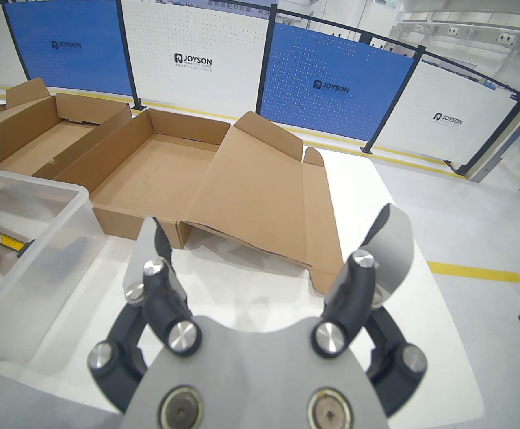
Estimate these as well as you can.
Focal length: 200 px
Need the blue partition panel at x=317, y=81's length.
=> 1.419 m
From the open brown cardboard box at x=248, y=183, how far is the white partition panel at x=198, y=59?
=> 2.330 m
